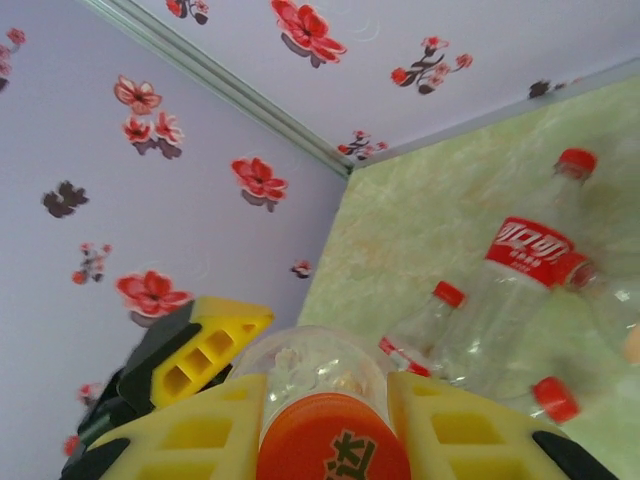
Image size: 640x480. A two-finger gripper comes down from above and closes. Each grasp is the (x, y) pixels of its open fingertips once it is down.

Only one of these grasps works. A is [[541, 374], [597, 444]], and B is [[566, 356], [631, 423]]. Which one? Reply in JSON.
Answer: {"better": "A", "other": "slips"}

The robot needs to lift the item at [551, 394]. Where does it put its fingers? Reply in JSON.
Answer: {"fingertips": [[555, 437], [581, 375]]}

